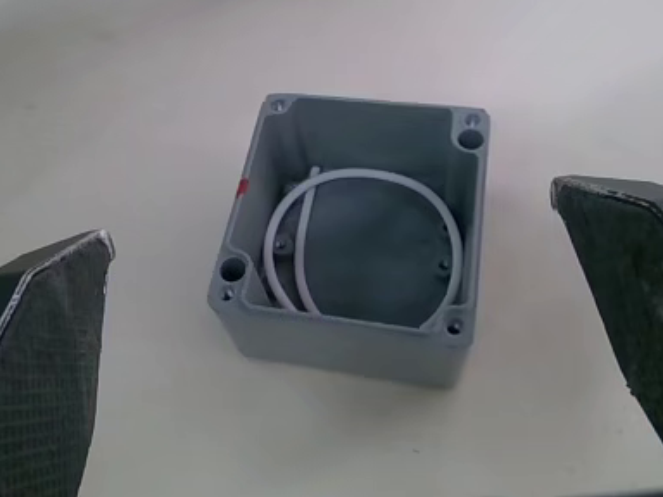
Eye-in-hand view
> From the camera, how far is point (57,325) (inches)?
3.2 inches.
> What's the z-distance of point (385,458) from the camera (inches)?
7.8 inches.
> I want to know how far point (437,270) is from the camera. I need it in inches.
8.3 inches.
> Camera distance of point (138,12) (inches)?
11.5 inches.
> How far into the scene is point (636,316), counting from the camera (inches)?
3.4 inches.
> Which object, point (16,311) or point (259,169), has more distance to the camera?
Point (259,169).
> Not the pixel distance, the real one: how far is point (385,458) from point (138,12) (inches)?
8.5 inches.
